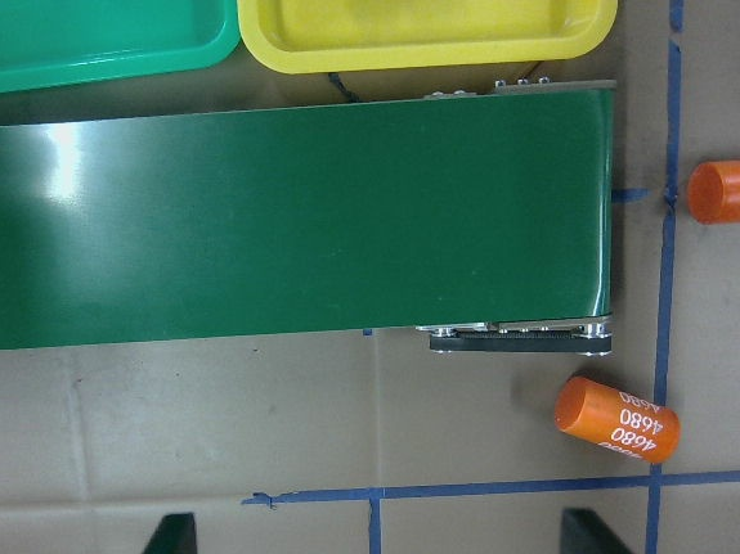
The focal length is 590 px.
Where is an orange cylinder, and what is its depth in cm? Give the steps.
Location: (606, 417)
Opposite edges: (559, 399), (677, 442)
Span in the image = √((677 - 559)² + (442 - 399)²) = 126 px
Physical span ≈ 9.7 cm
Depth = focal length × physical span / span in the image = 590 × 9.7 / 126 = 45.4 cm
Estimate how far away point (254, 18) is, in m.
0.41
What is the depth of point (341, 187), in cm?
39.1
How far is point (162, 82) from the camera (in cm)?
44.6
